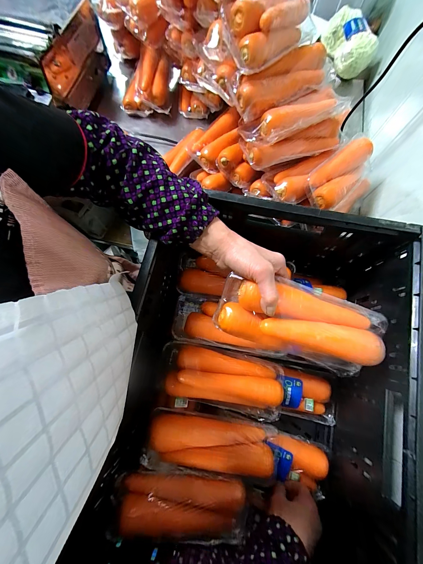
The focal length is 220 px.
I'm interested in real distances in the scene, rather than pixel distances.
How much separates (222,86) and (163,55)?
1.101 ft

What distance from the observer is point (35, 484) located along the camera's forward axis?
0.12 meters

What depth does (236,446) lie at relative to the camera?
0.38 meters

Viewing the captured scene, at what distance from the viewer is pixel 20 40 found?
516 mm

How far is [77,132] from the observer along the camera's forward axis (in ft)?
0.81

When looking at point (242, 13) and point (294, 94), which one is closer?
point (242, 13)

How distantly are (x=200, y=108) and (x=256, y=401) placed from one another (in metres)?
0.76

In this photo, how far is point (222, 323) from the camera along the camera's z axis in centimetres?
30.7

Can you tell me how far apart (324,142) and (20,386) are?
1.968 feet

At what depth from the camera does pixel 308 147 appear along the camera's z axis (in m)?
0.46

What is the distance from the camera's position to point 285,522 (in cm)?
31.0

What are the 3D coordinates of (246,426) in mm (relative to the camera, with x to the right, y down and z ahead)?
(64, 262, 406)

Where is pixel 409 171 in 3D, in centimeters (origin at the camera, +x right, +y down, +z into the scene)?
(42.1, -23.5, 47.5)

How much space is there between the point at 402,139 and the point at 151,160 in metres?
0.60

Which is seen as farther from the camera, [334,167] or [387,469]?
[334,167]

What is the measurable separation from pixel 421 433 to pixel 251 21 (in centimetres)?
64.3

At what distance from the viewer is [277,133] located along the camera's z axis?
16.01 inches

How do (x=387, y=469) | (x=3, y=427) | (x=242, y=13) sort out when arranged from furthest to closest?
(x=242, y=13) → (x=387, y=469) → (x=3, y=427)

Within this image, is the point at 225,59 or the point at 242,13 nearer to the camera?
the point at 242,13

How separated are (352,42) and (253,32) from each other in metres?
0.59

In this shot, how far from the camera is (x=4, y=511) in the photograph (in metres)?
0.10

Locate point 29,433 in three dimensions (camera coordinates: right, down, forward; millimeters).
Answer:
(-101, 84, 123)

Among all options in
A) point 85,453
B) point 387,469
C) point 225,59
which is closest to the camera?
point 85,453
